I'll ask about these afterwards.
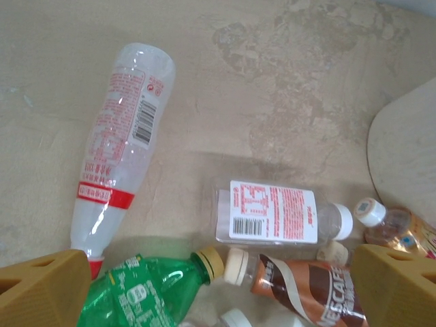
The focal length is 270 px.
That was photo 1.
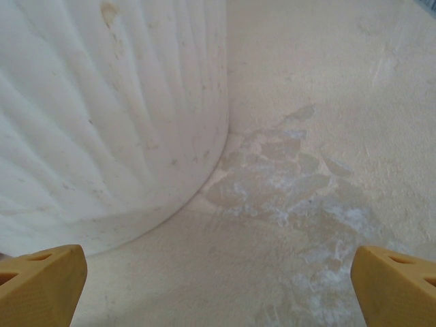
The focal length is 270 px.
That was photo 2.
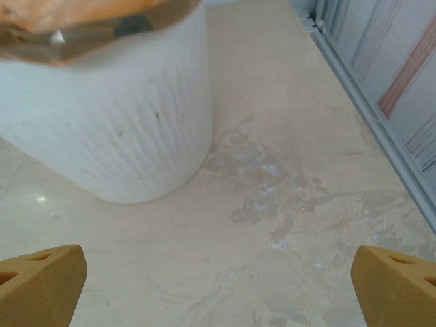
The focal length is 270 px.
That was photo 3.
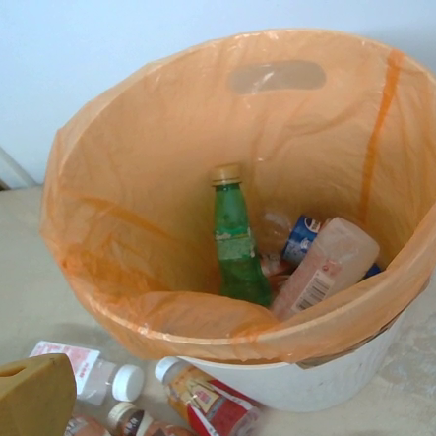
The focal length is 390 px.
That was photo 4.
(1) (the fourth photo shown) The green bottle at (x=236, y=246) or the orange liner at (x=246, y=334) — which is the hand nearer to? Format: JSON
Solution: {"estimate": "orange liner"}
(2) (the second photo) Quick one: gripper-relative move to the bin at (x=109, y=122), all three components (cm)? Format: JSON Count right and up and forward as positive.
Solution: {"right_cm": -3.9, "up_cm": 4.2, "forward_cm": 2.2}
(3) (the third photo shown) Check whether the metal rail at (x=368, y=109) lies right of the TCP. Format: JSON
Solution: {"estimate": true}
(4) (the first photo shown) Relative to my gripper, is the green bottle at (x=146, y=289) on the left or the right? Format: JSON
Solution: {"estimate": "left"}
